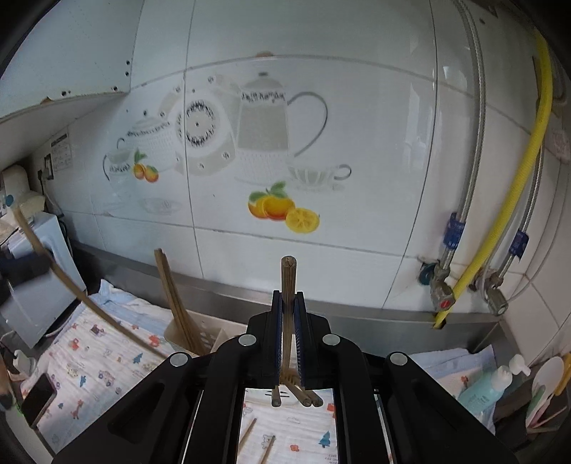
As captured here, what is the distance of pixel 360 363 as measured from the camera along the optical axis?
66mm

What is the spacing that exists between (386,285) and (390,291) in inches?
0.65

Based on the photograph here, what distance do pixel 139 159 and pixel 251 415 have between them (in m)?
0.47

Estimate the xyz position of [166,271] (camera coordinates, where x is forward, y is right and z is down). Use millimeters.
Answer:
(262, -157, 38)

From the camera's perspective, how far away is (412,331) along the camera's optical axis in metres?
0.33

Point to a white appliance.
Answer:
[35, 285]

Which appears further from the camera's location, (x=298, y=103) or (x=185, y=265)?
(x=185, y=265)

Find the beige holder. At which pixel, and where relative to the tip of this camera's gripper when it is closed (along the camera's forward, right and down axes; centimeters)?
[210, 336], offset (17.3, -11.5, 10.6)

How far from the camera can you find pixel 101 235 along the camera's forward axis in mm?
421

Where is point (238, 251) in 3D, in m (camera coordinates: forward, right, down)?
(0.345, -0.073, 0.013)

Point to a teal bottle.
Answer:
[482,389]

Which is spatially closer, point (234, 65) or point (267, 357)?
point (267, 357)

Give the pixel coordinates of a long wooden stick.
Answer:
(71,285)

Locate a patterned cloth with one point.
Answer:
(100, 363)

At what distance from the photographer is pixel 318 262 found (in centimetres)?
32.5

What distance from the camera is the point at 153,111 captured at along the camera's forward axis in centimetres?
25.0

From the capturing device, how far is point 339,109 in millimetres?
216

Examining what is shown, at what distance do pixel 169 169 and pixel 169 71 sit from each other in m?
0.16

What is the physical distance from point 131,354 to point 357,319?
1.476 ft

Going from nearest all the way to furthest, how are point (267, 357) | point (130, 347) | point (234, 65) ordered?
point (267, 357) < point (234, 65) < point (130, 347)

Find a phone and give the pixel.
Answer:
(39, 396)

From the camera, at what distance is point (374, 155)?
234 millimetres

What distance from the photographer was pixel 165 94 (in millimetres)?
234
